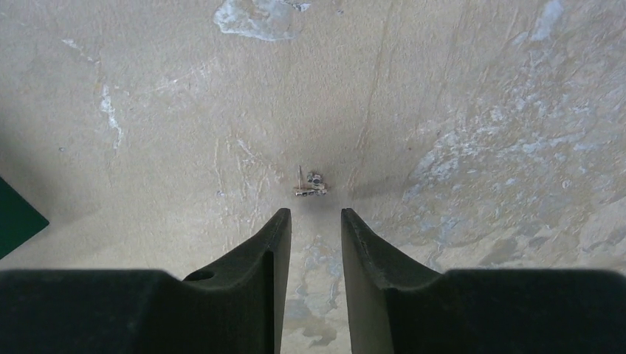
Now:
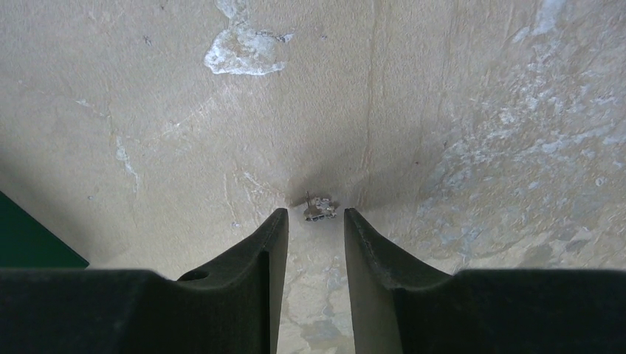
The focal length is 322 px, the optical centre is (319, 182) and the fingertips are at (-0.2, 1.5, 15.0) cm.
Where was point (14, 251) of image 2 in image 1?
out of view
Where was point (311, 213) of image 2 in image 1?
[300, 189]
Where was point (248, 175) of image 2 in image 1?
[241, 143]
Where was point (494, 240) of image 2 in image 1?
[469, 230]
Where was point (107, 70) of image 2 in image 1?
[103, 11]
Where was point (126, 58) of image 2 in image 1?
[128, 1]
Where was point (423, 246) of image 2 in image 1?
[403, 231]
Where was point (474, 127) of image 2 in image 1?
[466, 120]
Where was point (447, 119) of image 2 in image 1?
[444, 110]
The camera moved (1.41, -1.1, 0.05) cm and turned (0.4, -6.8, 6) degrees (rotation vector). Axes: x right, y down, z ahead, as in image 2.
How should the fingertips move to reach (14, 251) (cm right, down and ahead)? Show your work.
Same point in image 1: out of view, so can't triangulate
Estimated depth ≈ 16.5 cm
Right of the camera ≈ -15.9 cm
Down from the camera ≈ 3.6 cm
Offset = (right, down, depth) − fingertips = (-15.9, 3.6, 16.5) − (-0.2, 1.5, 15.0) = (-15.7, 2.1, 1.5) cm
Between the fingers? no
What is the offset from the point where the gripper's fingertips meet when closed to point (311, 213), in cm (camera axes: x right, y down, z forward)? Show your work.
Same point in image 1: (300, 189)
Lens distortion: small
Without the rotation = (300, 189) rotated by (-0.4, 6.8, -6) degrees = (339, 191)
Shift in x = 339 − 311 = 28 px
Pixels from centre = 339 − 319 = 20 px
Depth = (focal length × move right − pixels from centre × move ahead) ÷ shift = (322 × 1.41 − 20 × 0.05) ÷ 28 = (454.02 − 1) ÷ 28 = 453.02 ÷ 28 = 16.2 cm
Right of the camera = (x − centre x) × depth ÷ focal length = (311 − 319) × 16.2 ÷ 322 = -0.4 cm
Down from the camera = (y − centre y) × depth ÷ focal length = (213 − 182) × 16.2 ÷ 322 = 1.6 cm
Offset = (right, down, depth) − fingertips = (-0.4, 1.6, 16.2) − (-0.2, 1.5, 15.0) = (-0.2, 0.1, 1.2) cm
Between the fingers? maybe
